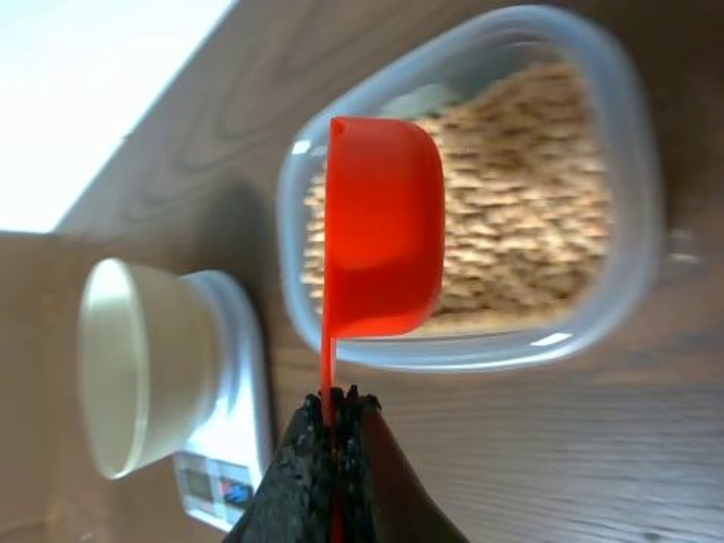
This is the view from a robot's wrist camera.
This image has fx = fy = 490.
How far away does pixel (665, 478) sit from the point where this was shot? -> 0.193 m
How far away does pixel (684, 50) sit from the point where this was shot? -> 0.191 m
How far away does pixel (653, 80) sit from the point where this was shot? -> 0.198 m
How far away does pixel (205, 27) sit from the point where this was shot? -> 0.469 m
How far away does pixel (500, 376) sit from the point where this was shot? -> 0.243 m
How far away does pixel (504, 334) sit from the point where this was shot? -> 0.169 m
